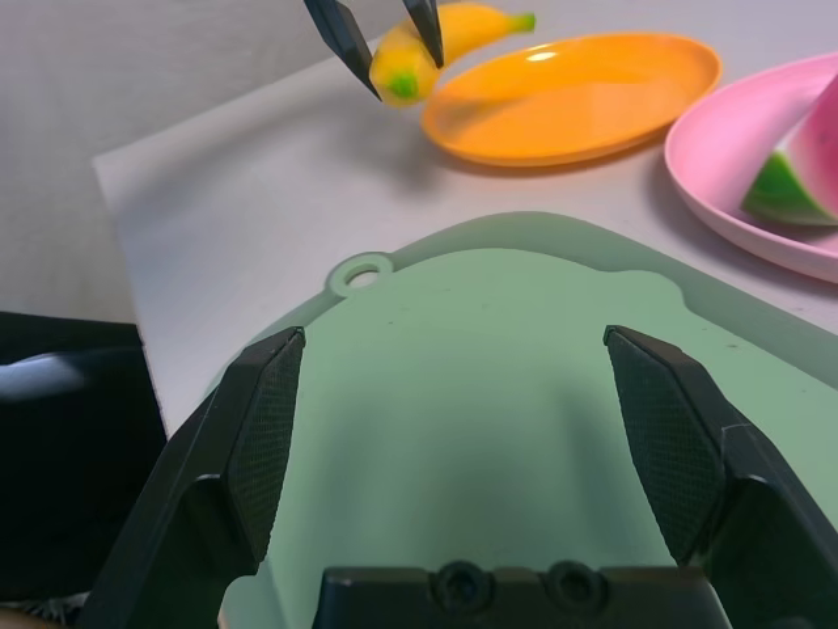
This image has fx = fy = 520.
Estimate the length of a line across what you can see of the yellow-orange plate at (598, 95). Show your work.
Real span ≈ 18.9 cm
Endpoints: (425, 128), (721, 72)
Apparent span = √((721 − 425)² + (128 − 72)²) = 301 px
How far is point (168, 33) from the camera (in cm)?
79.0
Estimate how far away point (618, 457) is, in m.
0.167
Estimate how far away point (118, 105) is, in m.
0.827
